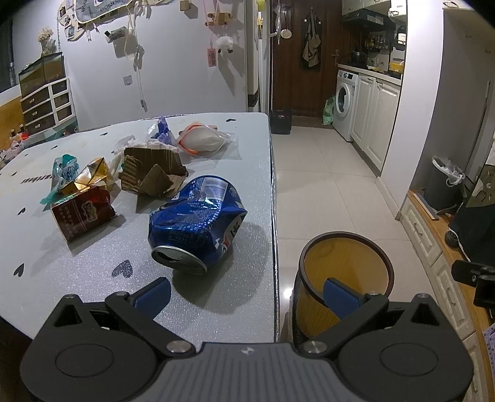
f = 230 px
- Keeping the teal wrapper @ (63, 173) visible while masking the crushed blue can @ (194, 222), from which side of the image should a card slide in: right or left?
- right
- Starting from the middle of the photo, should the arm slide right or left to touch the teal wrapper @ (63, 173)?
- left
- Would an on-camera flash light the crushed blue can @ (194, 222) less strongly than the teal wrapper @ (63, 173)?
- no
